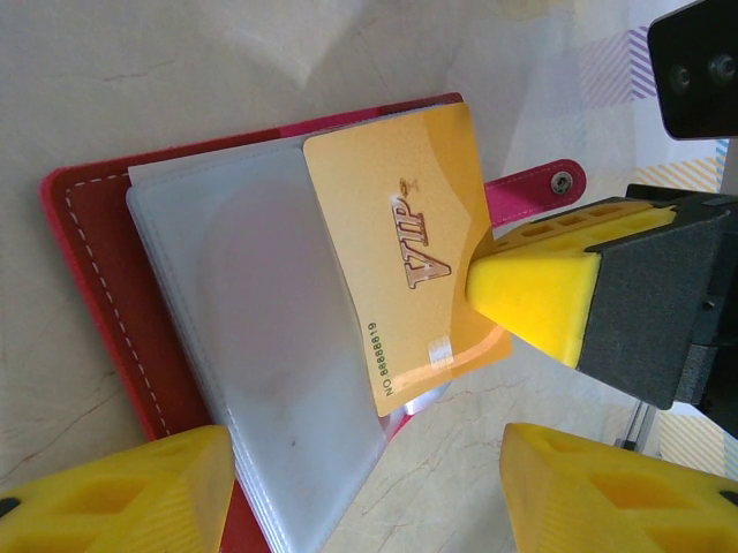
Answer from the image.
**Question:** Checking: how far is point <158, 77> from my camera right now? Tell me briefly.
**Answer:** Approximately 3.7 inches.

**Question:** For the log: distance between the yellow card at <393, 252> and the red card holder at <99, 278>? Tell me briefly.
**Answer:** Estimated: 3.1 inches.

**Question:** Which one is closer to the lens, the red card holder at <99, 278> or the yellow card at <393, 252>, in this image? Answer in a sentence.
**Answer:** That's the red card holder.

